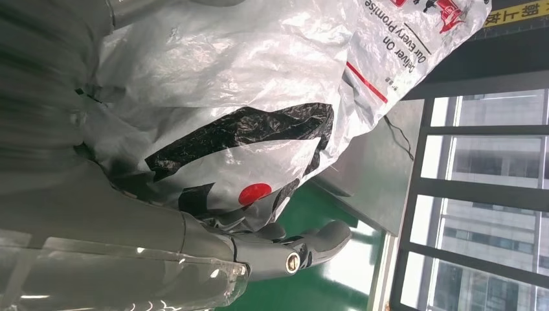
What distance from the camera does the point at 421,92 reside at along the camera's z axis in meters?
0.370

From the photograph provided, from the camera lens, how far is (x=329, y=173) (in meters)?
0.351

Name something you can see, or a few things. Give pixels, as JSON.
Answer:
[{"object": "package", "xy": [246, 91]}]
